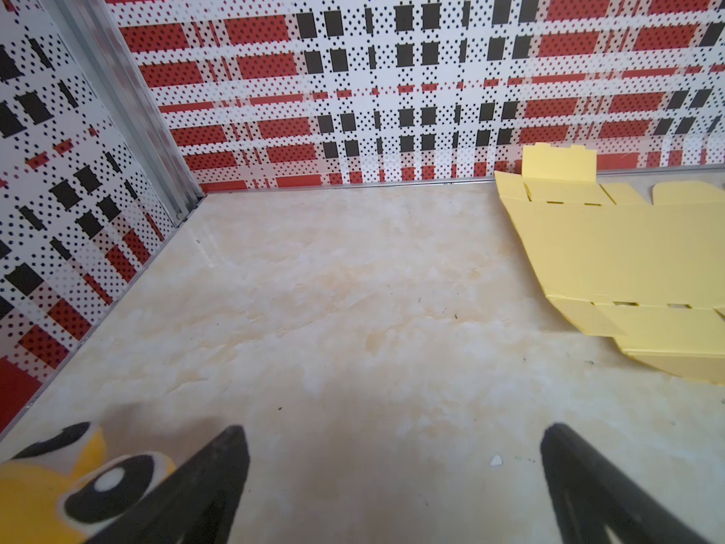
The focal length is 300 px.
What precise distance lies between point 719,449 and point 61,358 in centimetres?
53.8

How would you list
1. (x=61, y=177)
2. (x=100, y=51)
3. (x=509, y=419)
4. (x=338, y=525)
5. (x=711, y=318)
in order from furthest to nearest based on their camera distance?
(x=100, y=51), (x=61, y=177), (x=711, y=318), (x=509, y=419), (x=338, y=525)

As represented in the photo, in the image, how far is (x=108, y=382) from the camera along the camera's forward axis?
0.843ft

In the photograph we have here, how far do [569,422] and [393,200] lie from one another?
0.941ft

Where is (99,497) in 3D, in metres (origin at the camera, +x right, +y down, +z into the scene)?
(-0.110, 0.089, 0.145)

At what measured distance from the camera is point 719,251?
0.842 feet

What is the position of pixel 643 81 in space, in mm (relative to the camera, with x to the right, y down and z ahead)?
(363, -231, 354)

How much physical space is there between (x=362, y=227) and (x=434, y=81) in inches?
7.91

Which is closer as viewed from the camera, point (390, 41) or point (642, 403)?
point (642, 403)

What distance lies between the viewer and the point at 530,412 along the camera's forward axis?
0.190 metres

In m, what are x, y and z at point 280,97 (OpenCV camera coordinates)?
(-0.102, -0.209, 0.405)

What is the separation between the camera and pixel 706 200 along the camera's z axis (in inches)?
12.19

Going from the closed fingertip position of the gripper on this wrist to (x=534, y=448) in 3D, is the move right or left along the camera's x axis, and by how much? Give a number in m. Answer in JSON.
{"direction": "right", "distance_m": 0.094}

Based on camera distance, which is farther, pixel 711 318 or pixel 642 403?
pixel 711 318

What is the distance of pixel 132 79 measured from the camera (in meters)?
0.396

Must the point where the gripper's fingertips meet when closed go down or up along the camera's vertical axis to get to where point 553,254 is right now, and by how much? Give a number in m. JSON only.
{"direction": "up", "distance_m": 0.066}

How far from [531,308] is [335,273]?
18.2cm

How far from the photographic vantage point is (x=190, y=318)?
0.962 ft

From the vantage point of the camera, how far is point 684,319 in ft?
0.703

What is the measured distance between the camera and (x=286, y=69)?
38.4 cm

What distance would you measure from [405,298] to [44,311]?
0.343 meters

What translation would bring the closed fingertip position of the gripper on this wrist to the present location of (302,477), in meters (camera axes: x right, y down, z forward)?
(-0.044, 0.063, 0.094)

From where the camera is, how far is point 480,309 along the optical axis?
0.827 ft

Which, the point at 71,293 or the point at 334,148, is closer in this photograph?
the point at 71,293

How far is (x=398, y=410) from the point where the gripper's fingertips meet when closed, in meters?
0.118

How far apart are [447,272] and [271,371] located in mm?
171

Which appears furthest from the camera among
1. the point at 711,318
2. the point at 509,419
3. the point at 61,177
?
the point at 61,177
